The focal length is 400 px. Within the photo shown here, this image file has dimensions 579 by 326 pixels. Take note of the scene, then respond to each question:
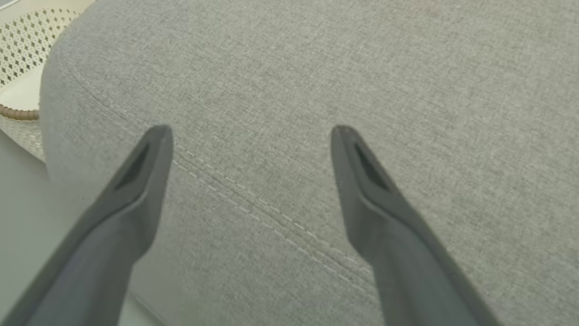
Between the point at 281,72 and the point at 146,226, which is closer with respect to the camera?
the point at 146,226

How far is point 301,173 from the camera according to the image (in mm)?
183

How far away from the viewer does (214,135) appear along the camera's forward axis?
19.3cm

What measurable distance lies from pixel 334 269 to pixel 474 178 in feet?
0.24

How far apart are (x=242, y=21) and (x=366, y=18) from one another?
0.241 ft

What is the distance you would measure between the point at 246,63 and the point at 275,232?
0.09 m

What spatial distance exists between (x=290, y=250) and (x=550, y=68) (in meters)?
0.17

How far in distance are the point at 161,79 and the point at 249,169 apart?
0.07 m

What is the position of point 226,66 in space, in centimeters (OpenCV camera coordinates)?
(-3.4, -5.3, 21.1)

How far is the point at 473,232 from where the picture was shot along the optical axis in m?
0.17

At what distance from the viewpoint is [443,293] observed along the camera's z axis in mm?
66

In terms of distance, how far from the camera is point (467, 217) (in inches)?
6.91

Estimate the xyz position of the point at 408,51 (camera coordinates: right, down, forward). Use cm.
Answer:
(6.4, -6.1, 21.8)

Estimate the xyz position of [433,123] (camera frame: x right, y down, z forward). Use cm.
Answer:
(6.8, -1.9, 19.5)

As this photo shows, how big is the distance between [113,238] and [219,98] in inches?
5.46

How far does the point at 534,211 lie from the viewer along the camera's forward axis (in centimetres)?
17.7

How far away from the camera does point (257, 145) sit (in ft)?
0.62

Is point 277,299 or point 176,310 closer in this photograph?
point 277,299

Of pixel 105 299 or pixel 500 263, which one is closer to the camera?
pixel 105 299

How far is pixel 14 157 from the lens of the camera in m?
0.44

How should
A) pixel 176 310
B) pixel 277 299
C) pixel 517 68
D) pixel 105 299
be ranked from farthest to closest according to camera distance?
pixel 176 310 > pixel 517 68 > pixel 277 299 > pixel 105 299

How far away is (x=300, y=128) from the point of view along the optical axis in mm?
193

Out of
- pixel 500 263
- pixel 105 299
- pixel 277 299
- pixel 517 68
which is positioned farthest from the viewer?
pixel 517 68
